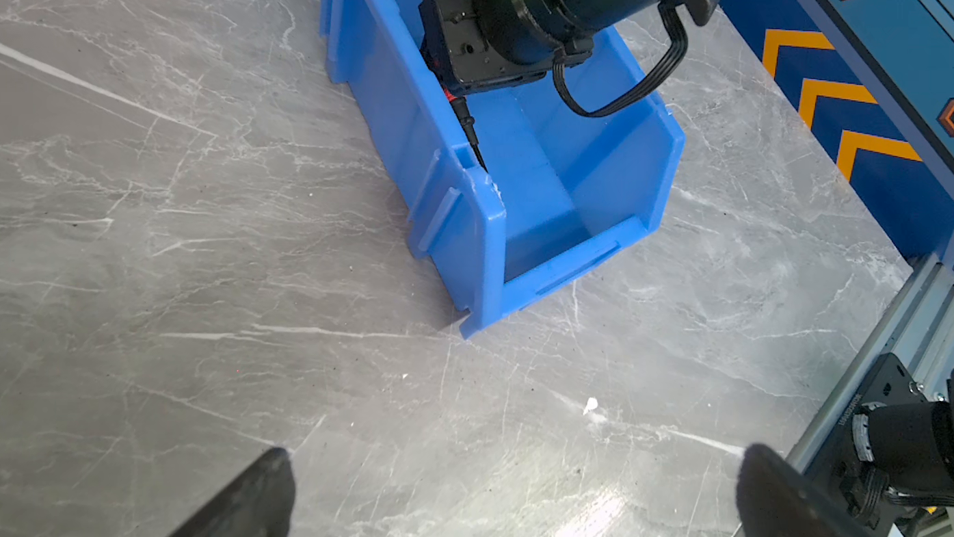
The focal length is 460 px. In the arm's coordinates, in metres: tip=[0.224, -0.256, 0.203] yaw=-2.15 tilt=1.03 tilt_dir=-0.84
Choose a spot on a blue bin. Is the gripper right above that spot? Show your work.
Blue bin: pixel (574, 205)
Spot straight below the gripper: (374, 484)
Offset right in the picture ≈ 0.130 m
Offset up in the picture ≈ 0.184 m
Picture right, in the arm's axes = (cos(yaw), sin(yaw)) = (cos(-2.15), sin(-2.15)) = (-0.547, -0.837)
Picture up, in the arm's axes = (-sin(yaw), cos(yaw)) = (0.837, -0.547)
Move = offset right · picture right + offset up · picture up = 0.130 · (-0.547, -0.837) + 0.184 · (0.837, -0.547) = (0.083, -0.209) m
Goal = tip + move = (0.224, -0.256) + (0.083, -0.209) = (0.307, -0.465) m
Distance to move = √(0.083² + (-0.209)²) = 0.225 m
Lined up (within 0.02 m)? 0.225 ≥ 0.02, so no
